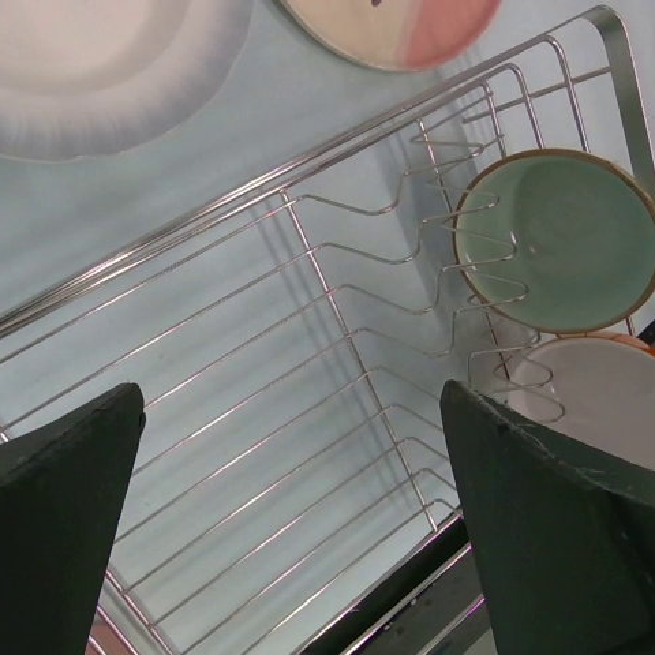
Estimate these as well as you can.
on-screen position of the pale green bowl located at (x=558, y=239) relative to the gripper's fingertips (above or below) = above
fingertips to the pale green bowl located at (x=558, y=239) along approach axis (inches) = 7
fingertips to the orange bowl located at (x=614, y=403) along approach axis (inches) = 5
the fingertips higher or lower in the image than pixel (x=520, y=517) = higher
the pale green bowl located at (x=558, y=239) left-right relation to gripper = right
